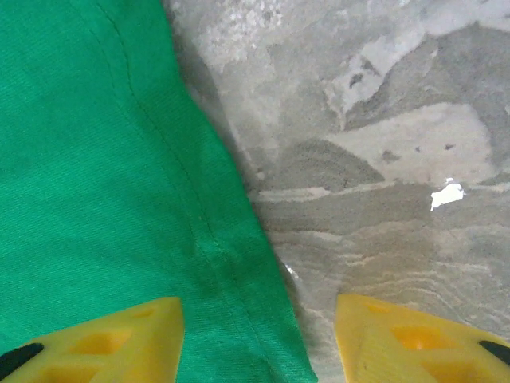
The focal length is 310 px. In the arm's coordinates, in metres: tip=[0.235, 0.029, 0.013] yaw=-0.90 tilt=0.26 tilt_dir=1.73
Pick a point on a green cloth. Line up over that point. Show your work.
Green cloth: pixel (126, 211)
Where the gripper would land: (260, 306)
Offset right in the image ~ -0.042 m
Offset up in the image ~ 0.028 m
Image right, in the arm's axes = (cos(yaw), sin(yaw)) = (cos(-0.90), sin(-0.90)) = (0.622, -0.783)
Image up, in the arm's axes = (-sin(yaw), cos(yaw)) = (0.783, 0.622)
Move = offset right * image right + offset up * image up = -0.042 * (0.622, -0.783) + 0.028 * (0.783, 0.622) = (-0.004, 0.050) m
New position = tip + move = (0.235, 0.029) + (-0.004, 0.050) = (0.231, 0.079) m
Length of the move = sqrt((-0.004)**2 + 0.050**2) = 0.050 m
Lined up to begin with (within 0.02 m)? 0.050 >= 0.02, so no
